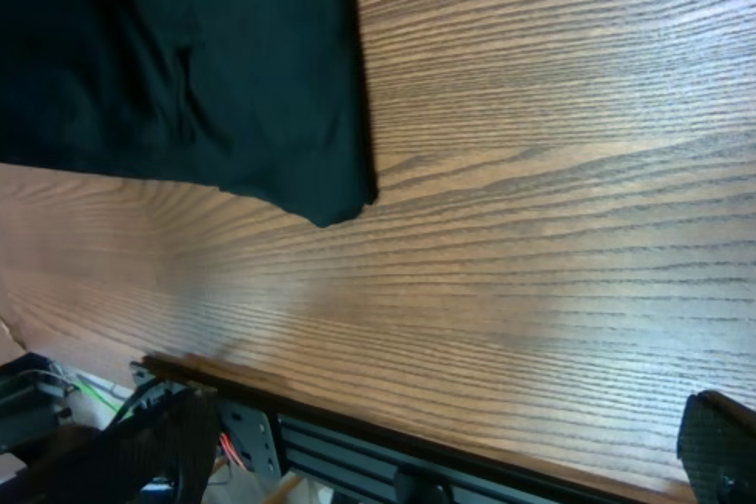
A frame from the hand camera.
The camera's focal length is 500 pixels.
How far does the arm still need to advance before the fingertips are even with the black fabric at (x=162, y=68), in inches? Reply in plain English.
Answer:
The gripper's remaining advance to be level with the black fabric at (x=162, y=68) is 13.2 in.
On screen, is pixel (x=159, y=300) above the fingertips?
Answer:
Yes.
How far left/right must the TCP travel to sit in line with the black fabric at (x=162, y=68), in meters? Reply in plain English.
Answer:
For the fingers to line up with the black fabric at (x=162, y=68), the hand should shift 0.226 m to the left.
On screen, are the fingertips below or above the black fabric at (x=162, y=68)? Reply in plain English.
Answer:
The fingertips appear below the black fabric at (x=162, y=68) in the photo.
